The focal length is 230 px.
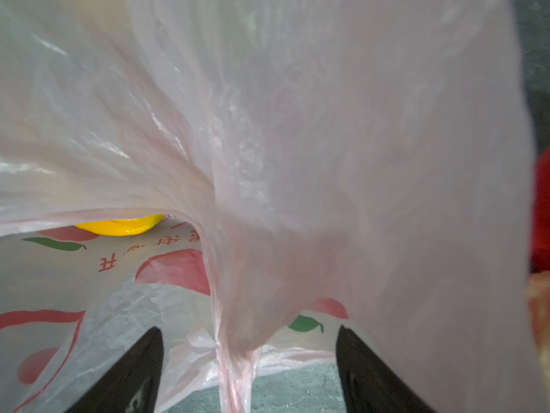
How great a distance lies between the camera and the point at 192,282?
15.8 cm

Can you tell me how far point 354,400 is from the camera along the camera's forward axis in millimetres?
83

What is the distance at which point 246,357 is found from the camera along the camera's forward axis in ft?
0.44

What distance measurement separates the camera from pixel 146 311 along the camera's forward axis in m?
0.14

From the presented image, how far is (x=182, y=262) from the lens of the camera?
16.6cm

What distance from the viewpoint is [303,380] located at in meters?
0.20

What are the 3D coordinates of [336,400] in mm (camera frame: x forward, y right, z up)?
(199, 50, -151)

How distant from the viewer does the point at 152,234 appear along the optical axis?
187 millimetres

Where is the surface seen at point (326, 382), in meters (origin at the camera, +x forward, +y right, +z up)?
(0.198, 0.042, -0.138)

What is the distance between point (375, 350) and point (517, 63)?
236 mm

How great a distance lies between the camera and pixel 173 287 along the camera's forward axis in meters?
0.15

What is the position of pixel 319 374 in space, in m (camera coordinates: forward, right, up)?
(0.198, 0.036, -0.131)

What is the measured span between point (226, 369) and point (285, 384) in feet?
0.32

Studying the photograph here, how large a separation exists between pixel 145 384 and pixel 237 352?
0.213 ft

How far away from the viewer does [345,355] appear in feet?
0.29
